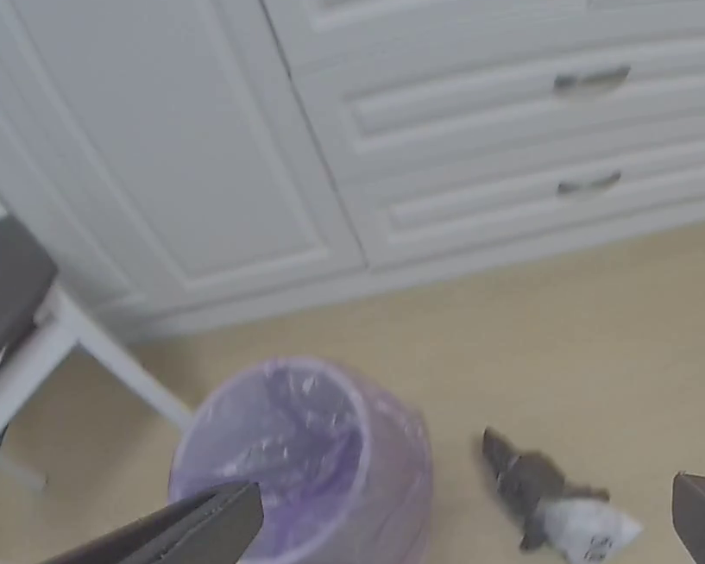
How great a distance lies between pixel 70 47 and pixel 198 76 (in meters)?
0.191

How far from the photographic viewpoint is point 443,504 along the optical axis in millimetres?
571

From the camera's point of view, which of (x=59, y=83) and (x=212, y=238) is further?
(x=212, y=238)

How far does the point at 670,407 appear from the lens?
518mm

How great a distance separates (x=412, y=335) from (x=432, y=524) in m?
0.321

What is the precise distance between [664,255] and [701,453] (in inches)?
14.95

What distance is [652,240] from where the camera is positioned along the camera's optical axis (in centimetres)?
71.5

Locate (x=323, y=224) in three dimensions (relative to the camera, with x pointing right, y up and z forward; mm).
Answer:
(-49, 94, 741)

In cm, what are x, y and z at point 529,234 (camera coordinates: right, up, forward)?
(30.7, 8.4, 73.4)

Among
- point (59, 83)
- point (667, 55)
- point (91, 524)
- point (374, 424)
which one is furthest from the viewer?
point (91, 524)

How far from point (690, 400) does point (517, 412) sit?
10.19 inches

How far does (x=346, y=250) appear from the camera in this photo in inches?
30.76

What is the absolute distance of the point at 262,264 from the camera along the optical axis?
2.670ft

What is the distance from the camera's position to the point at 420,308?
811mm

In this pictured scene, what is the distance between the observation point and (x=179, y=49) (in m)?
0.535

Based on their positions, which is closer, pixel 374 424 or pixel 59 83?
pixel 374 424

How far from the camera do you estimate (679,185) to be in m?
0.631

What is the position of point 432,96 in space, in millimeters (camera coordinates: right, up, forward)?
(101, 249, 563)

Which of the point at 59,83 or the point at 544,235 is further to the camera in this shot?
the point at 544,235

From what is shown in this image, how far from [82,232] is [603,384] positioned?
912 mm

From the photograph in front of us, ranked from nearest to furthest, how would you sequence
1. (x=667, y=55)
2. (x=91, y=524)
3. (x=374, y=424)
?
(x=374, y=424), (x=667, y=55), (x=91, y=524)

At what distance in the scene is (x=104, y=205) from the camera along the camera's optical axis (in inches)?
28.53

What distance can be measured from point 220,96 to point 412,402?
52.9 centimetres
